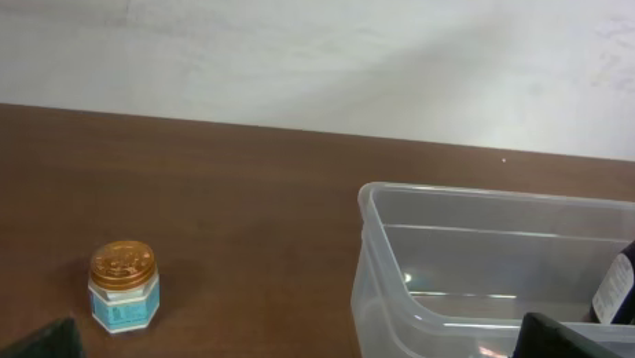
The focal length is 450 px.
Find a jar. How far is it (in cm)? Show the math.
Position in the image: (124, 276)
Edge pixels: (123, 241), (123, 331)
Apparent size = 331 − 241 = 90 px
True size ≈ 5.8 cm
Distance from the camera = focal length × true size / apparent size = 450 × 5.8 / 90 = 29.0 cm
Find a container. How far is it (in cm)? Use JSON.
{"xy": [477, 256], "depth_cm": 35.0}
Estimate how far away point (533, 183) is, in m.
0.594
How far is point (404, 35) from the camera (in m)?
0.588
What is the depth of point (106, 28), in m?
0.548
